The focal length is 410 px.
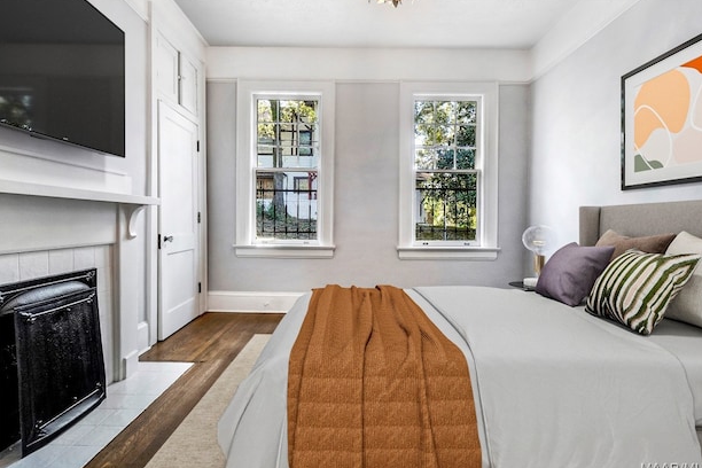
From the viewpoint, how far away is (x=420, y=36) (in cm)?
403

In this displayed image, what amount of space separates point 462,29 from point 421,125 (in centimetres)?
99

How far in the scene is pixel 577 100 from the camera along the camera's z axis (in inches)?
137

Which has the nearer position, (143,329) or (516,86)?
(143,329)

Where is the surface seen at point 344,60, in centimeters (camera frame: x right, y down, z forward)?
(-7, -184, 432)

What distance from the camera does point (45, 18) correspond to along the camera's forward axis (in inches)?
74.2

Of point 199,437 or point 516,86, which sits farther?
point 516,86

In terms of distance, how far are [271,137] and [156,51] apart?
1420 mm

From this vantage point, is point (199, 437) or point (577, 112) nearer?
point (199, 437)

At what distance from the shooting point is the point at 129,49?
2857 mm

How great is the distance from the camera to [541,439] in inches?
48.7

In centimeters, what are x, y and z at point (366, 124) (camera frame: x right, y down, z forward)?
(16, -117, 435)

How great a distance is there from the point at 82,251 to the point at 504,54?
4.29m

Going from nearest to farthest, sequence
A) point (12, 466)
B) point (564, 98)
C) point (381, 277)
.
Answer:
point (12, 466), point (564, 98), point (381, 277)

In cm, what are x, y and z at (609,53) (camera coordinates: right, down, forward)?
(193, -135, 306)

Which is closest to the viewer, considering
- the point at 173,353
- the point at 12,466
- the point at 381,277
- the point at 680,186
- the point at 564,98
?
the point at 12,466

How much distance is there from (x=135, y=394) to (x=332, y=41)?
358 centimetres

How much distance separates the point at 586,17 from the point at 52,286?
4138 millimetres

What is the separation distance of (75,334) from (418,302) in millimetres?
1799

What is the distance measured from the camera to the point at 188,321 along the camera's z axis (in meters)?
3.94

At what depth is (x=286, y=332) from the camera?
1.69m

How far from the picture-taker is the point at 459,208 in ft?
14.7

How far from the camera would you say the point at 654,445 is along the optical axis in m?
1.25
